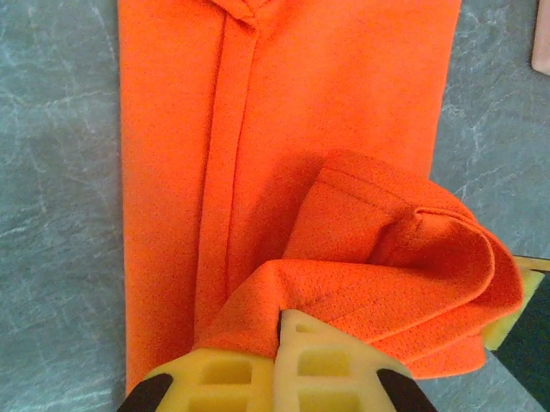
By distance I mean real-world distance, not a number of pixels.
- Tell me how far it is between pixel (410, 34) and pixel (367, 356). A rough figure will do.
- Roughly 20 cm
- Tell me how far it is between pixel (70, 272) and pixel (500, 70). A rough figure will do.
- Roughly 31 cm
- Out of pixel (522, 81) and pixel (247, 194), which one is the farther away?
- Pixel (522, 81)
